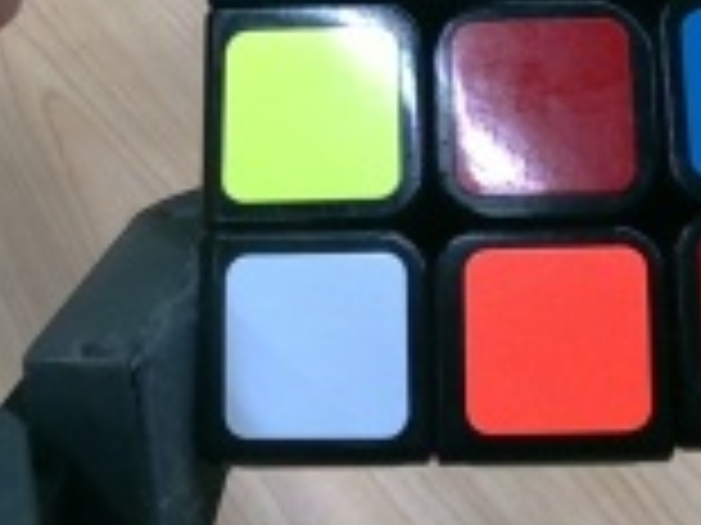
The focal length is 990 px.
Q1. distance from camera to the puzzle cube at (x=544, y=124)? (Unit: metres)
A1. 0.081

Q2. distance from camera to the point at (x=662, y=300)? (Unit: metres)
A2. 0.079

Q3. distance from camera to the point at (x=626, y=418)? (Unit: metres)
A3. 0.079

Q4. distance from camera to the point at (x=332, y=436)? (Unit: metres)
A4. 0.082

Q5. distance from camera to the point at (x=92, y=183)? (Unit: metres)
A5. 0.261

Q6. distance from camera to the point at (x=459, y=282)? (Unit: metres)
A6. 0.081

